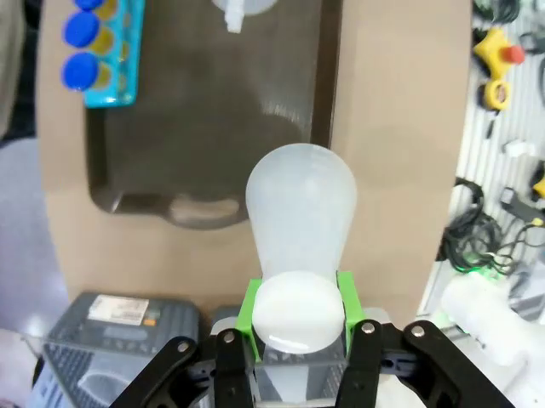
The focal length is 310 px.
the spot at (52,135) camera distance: 322 mm
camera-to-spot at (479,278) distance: 601 mm
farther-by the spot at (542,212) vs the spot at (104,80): 343 mm
